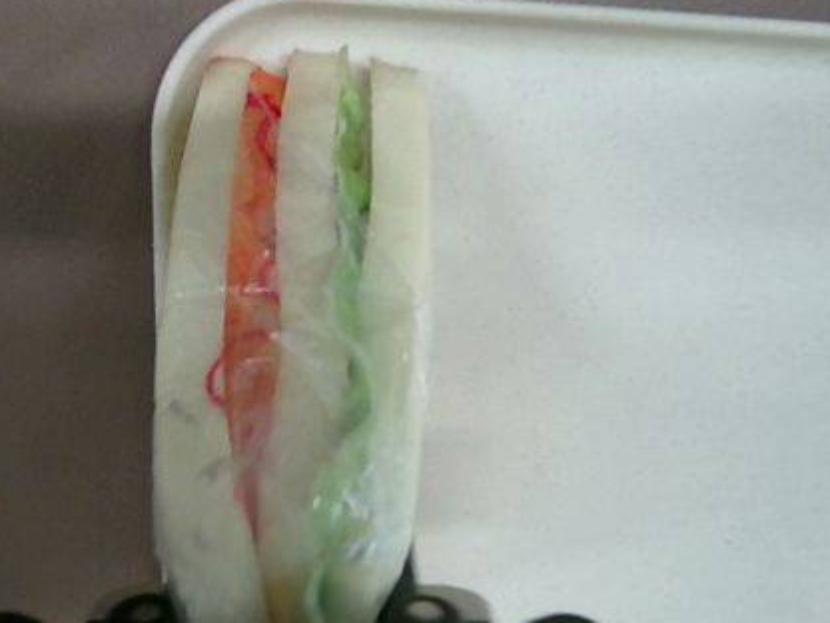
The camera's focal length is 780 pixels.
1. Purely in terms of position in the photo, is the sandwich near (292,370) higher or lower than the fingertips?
Higher.
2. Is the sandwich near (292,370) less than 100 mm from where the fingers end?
Yes.
